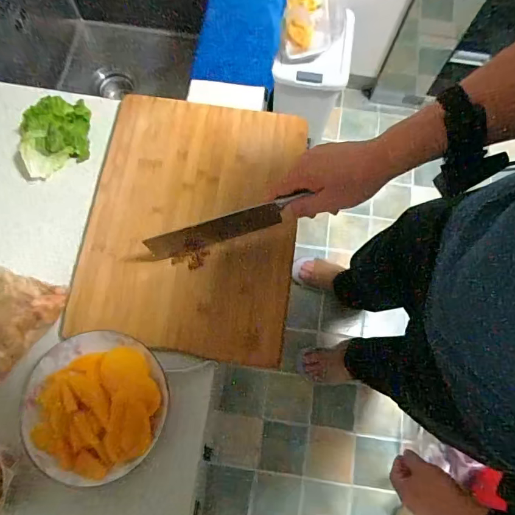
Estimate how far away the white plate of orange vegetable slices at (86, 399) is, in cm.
48.5
